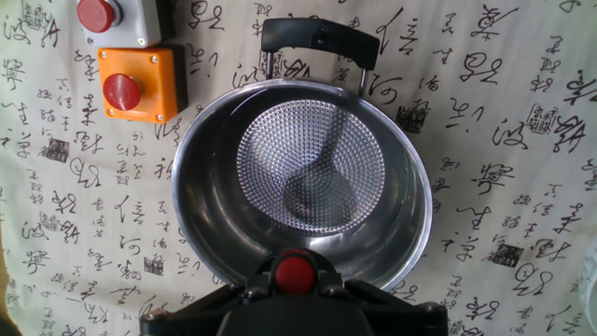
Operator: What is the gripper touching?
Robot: The gripper is at the near rim of the metal pot, but it isn't clear whether it is touching it.
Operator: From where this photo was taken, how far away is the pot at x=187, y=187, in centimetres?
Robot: Close to 48.5 centimetres.
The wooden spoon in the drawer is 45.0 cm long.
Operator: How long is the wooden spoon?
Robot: The wooden spoon is 45.0 cm long.
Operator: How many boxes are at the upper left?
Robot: Two boxes
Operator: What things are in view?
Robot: Metal pot, perforated metal disc, two button boxes, cloth with writing
